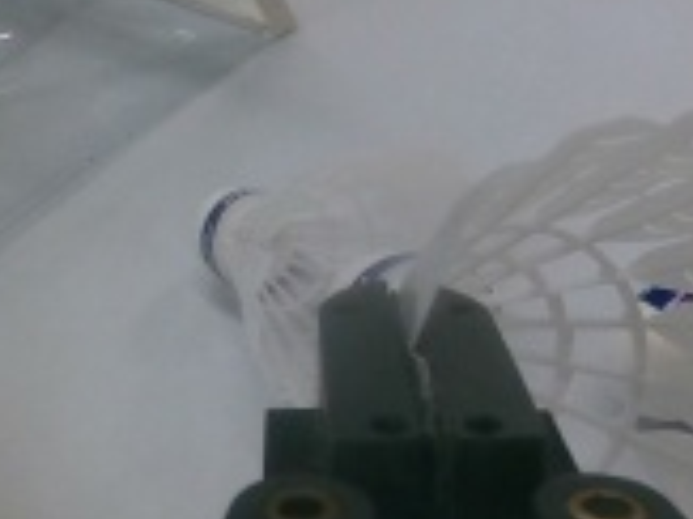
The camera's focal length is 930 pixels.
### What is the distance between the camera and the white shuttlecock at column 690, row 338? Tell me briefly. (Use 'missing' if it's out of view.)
The white shuttlecock at column 690, row 338 sits about 13.9 cm away.

